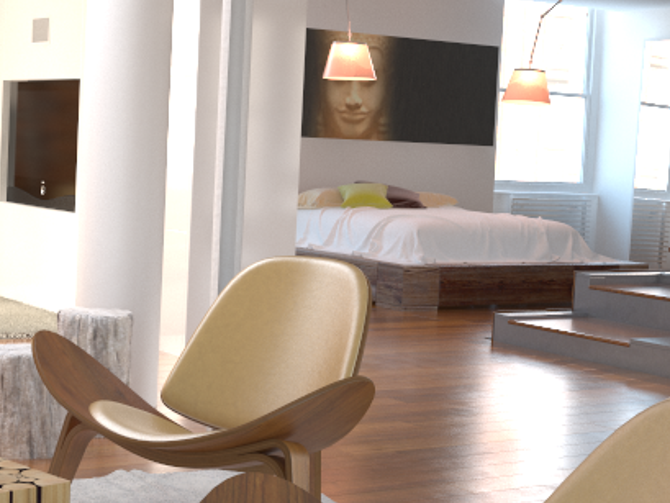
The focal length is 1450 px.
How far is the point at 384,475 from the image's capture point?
4.64 metres

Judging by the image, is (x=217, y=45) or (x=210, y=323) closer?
(x=210, y=323)

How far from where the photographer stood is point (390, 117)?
1189 centimetres

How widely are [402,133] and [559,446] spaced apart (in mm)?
6919

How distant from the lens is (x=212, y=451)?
11.1 feet

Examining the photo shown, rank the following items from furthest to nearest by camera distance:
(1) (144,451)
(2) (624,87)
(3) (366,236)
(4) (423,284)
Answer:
(2) (624,87)
(3) (366,236)
(4) (423,284)
(1) (144,451)

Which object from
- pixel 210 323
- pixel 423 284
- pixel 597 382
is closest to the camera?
pixel 210 323

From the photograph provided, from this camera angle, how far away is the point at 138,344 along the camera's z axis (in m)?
5.46

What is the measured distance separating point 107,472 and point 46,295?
3.79m

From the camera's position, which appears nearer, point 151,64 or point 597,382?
point 151,64

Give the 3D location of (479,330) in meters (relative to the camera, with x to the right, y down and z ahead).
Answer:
(0.83, 0.45, 8.48)

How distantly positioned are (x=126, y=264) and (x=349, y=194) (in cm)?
532

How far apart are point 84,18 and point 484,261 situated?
3.47m

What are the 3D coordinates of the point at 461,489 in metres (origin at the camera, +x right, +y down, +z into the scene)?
(0.39, 0.73, 4.52)

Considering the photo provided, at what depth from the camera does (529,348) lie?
307 inches

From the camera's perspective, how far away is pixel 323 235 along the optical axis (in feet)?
34.2

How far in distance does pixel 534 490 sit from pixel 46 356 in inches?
67.7

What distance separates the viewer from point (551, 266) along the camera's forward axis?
9.92 meters

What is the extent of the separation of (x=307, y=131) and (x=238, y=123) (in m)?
6.40

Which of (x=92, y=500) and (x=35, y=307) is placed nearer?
(x=92, y=500)

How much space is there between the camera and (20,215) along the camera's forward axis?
27.6 feet

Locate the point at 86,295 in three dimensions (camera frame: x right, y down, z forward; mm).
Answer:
(-940, 167, 5444)

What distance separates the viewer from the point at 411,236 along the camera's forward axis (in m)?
9.67
